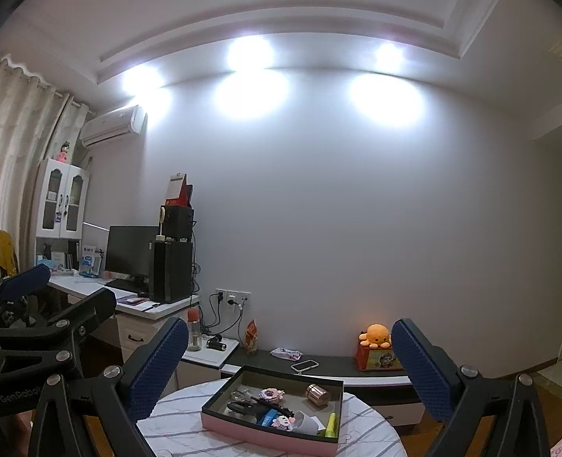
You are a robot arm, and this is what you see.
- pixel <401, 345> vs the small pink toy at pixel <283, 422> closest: Pixel <401, 345>.
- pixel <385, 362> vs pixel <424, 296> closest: Pixel <385, 362>.
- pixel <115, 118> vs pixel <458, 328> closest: Pixel <458, 328>.
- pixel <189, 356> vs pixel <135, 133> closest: Pixel <189, 356>.
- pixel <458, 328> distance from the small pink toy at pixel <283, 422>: 1.60 meters.
